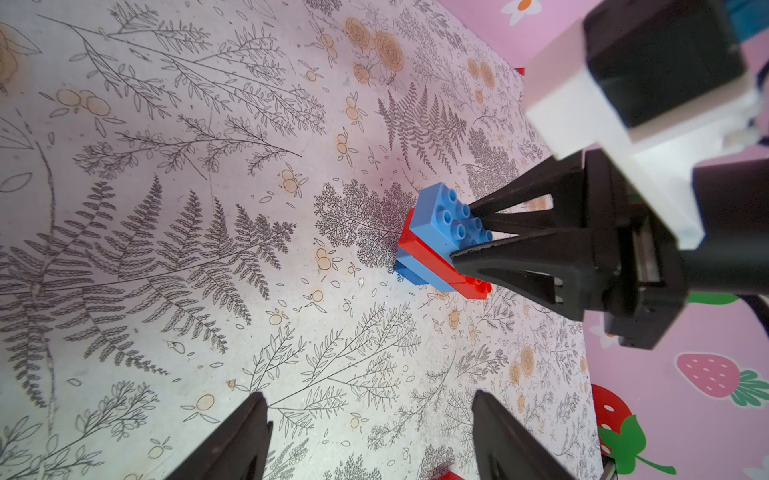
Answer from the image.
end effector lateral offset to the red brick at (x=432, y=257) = Right by 4.1 centimetres.
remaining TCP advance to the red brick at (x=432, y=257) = 10.6 centimetres.
